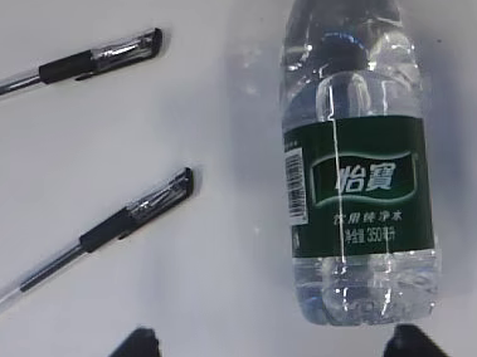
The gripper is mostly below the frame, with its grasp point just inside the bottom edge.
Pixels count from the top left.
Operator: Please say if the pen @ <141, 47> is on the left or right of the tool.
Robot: Easy: left.
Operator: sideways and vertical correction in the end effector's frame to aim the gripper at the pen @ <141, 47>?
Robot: Move 5.9 cm to the left and 2.2 cm up.
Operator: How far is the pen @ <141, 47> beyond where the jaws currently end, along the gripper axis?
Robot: 22.0 cm in the pointing direction.
